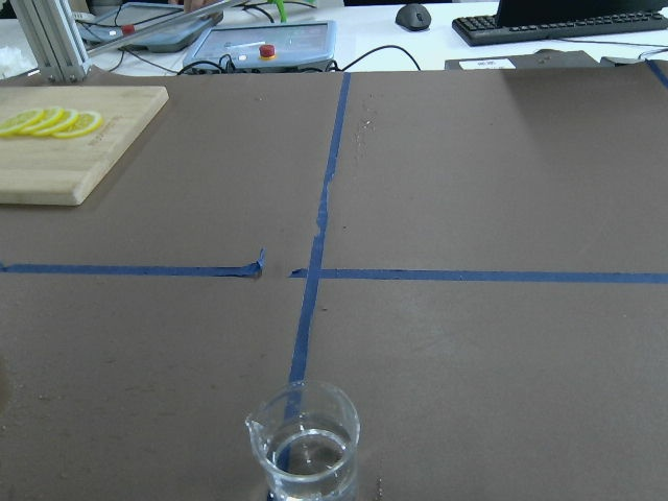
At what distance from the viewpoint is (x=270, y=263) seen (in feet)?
1.287

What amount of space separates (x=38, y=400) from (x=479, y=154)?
436 mm

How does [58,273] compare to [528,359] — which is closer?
[528,359]

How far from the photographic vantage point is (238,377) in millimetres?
312

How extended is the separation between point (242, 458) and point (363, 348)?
0.338ft

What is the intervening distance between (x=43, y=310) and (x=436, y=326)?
0.293 m

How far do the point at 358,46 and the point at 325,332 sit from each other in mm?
867

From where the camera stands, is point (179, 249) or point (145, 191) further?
point (145, 191)

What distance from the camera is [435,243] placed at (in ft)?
1.316

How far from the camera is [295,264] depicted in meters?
0.390

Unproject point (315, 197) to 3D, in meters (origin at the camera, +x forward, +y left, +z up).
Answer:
(0.458, 0.019, 0.048)

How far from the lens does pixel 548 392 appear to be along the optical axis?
0.963 ft

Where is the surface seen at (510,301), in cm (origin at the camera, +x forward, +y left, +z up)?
(35.0, -12.7, -3.8)

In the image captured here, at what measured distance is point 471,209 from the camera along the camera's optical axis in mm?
434

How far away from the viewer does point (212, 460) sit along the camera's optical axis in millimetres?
272

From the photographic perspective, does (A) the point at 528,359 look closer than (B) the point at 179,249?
Yes

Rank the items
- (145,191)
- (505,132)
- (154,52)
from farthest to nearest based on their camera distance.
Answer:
(154,52) → (505,132) → (145,191)

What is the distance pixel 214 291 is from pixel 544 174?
32.8 centimetres

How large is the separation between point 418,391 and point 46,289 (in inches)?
11.70

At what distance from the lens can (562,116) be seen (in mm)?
553

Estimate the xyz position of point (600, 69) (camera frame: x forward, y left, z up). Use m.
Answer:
(0.646, -0.356, 0.241)

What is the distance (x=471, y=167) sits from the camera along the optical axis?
1.586 ft

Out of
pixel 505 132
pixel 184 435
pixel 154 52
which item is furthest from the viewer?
pixel 154 52
